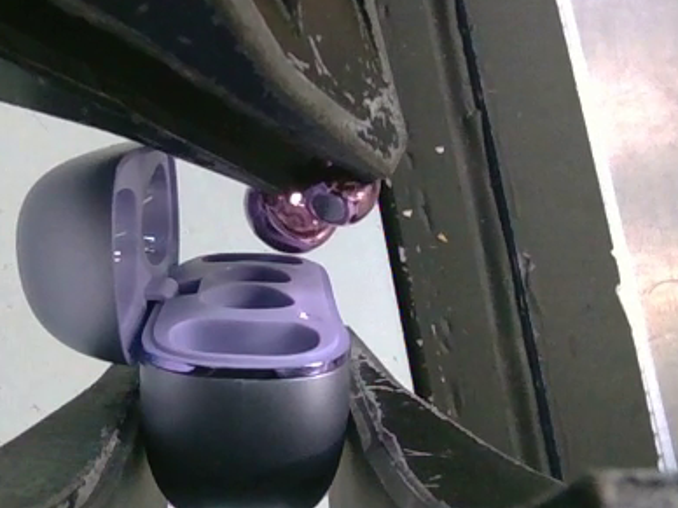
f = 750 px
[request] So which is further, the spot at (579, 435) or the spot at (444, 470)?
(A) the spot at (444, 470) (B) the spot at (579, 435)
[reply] (B)
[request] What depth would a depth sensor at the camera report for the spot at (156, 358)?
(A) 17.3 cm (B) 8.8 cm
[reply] (B)
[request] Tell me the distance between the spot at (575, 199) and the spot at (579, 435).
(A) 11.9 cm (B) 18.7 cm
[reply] (A)
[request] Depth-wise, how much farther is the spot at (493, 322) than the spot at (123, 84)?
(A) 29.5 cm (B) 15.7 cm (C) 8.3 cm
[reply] (A)
